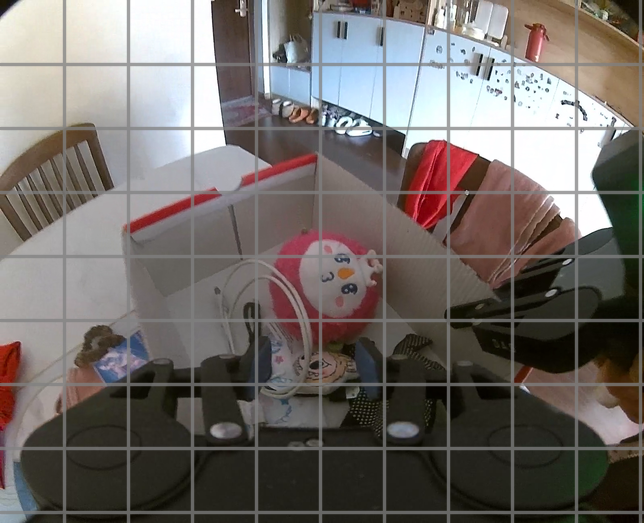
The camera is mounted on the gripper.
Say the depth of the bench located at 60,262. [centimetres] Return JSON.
{"value_cm": 29}
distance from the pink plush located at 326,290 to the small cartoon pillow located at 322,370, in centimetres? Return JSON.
{"value_cm": 6}
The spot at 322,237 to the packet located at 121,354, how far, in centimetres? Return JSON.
{"value_cm": 19}
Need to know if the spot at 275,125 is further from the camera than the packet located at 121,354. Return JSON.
{"value": true}
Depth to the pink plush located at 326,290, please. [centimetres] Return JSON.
{"value_cm": 21}
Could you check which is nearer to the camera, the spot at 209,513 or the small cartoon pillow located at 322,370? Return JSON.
{"value": "spot at 209,513"}
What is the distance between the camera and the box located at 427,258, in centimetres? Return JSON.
{"value_cm": 21}
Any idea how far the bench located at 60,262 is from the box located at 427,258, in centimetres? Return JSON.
{"value_cm": 43}
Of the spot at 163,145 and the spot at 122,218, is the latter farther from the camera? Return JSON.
{"value": false}
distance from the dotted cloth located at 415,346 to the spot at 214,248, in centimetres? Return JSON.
{"value_cm": 20}
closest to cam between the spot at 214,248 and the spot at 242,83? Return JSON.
{"value": "spot at 214,248"}
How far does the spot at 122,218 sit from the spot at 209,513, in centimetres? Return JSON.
{"value_cm": 41}
